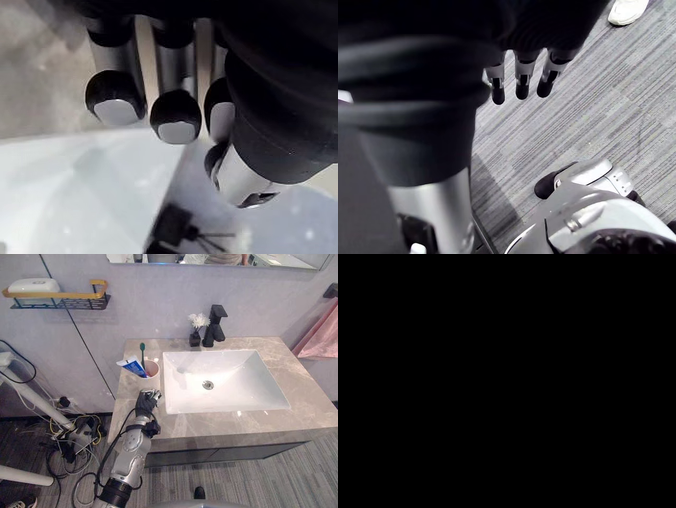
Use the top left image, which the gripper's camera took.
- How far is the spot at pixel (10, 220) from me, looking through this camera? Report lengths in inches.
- 11.9 in.
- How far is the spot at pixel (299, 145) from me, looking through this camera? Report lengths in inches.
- 2.7 in.
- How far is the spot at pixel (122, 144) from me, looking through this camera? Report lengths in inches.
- 13.3 in.
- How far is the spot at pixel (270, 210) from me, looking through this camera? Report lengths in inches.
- 16.6 in.
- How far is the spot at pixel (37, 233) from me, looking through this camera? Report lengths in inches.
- 13.6 in.
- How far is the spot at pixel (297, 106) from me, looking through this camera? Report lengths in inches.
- 2.6 in.
